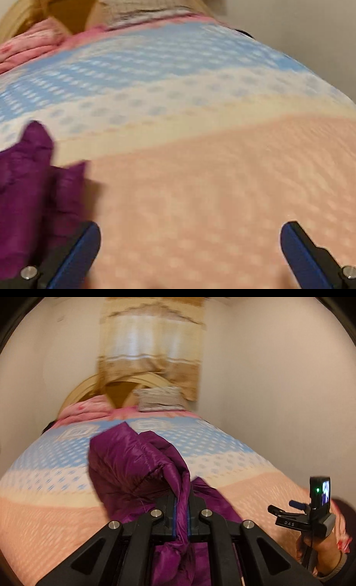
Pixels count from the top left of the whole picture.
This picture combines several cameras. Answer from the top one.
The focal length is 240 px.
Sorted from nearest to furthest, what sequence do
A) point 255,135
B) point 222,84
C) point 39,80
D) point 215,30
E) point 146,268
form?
point 146,268
point 255,135
point 222,84
point 39,80
point 215,30

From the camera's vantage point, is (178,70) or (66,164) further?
(178,70)

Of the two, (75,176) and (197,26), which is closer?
(75,176)

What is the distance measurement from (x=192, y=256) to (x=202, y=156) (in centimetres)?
12.2

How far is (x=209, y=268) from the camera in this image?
0.531ft

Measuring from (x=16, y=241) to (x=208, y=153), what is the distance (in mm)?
219

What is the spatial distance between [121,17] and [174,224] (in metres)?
1.39

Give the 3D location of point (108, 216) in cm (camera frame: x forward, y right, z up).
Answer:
(21.9, -6.9, -7.0)

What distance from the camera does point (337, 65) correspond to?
1151 millimetres

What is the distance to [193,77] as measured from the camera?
458mm

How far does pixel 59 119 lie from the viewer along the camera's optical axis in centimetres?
41.5

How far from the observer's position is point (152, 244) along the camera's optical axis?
7.38 inches

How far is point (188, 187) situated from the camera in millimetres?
234

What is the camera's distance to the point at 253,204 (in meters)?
0.20

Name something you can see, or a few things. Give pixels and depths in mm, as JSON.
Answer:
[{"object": "peach dotted bedspread", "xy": [234, 204], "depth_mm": 206}]

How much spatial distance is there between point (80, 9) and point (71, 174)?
164.5 centimetres

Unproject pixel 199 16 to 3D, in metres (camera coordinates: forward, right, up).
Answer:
(1.241, 0.116, 0.755)

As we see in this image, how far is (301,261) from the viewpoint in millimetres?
75
